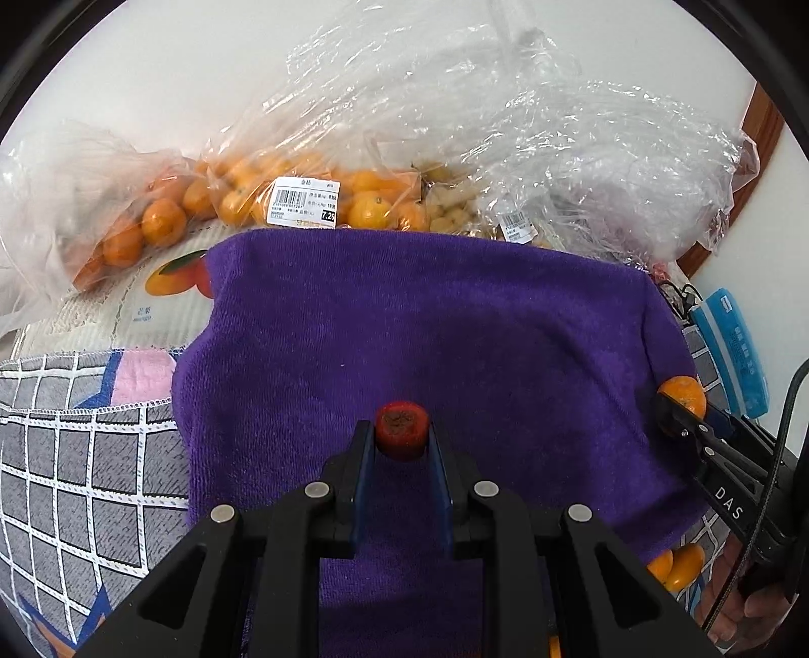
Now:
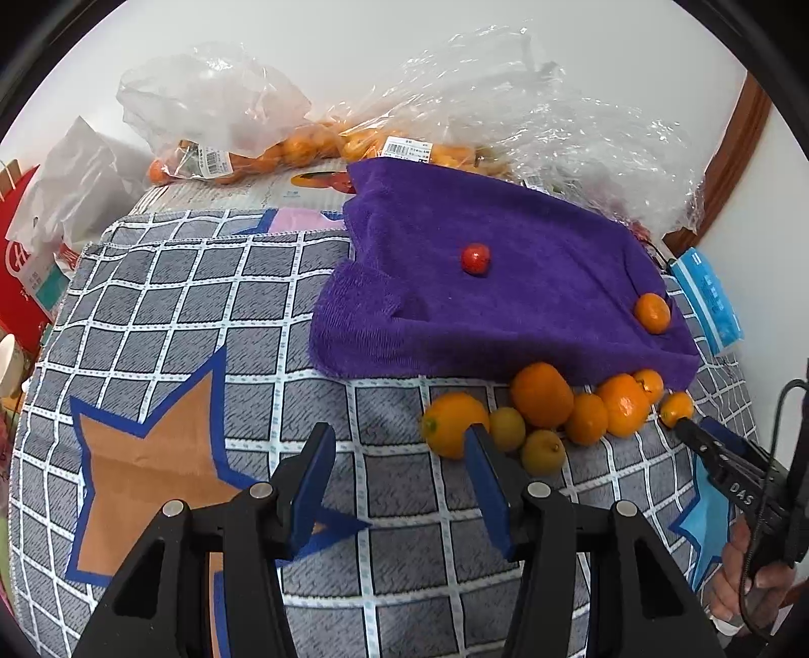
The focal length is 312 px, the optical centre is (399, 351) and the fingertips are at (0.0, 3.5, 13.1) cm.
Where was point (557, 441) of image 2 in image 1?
out of view
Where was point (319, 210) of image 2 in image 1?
[169, 349]
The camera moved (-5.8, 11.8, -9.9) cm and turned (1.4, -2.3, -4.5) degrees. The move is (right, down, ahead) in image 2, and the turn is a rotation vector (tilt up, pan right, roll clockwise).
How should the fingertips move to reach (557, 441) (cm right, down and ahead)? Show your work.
Same point in image 1: out of view, so can't triangulate
Estimated depth ≈ 15.1 cm
Right of the camera ≈ 8.8 cm
Down from the camera ≈ 4.9 cm
From the fingertips = (right, down, depth) - fingertips = (8.8, 4.9, 15.1) - (0.0, 3.5, 13.1) = (8.8, 1.4, 2.0) cm
Between the fingers? no
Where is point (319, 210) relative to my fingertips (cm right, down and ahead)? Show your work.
Same point in image 1: (169, 349)
Lens distortion: too large to triangulate
Estimated depth ≈ 25.2 cm
Right of the camera ≈ -7.1 cm
Down from the camera ≈ -12.6 cm
From the fingertips = (right, down, depth) - fingertips = (-7.1, -12.6, 25.2) - (0.0, 3.5, 13.1) = (-7.1, -16.1, 12.1) cm
Between the fingers? no
